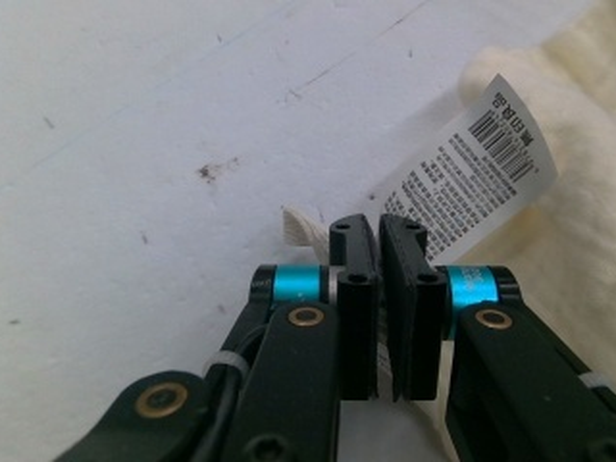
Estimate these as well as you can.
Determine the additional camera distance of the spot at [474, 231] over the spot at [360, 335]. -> 0.030 meters
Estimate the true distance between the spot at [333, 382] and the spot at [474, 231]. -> 0.069 meters
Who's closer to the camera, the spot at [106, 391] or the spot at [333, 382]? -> the spot at [333, 382]
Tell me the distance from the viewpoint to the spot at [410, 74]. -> 0.149 meters
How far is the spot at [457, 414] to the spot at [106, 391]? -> 0.086 meters
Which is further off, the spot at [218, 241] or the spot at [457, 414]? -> the spot at [218, 241]
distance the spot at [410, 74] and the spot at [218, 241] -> 0.091 meters
